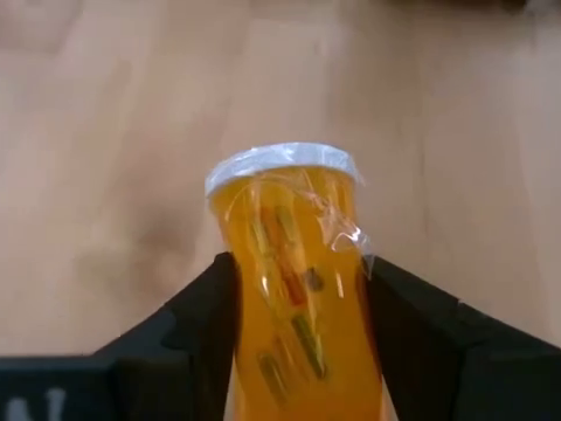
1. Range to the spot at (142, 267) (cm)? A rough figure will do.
15 cm
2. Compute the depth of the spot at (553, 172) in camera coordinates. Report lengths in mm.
184 mm
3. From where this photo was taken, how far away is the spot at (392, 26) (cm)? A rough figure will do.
22 cm
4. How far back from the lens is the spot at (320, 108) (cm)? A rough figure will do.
19 cm
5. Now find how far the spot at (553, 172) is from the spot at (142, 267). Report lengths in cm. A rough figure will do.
19 cm
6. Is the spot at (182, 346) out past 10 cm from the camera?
no
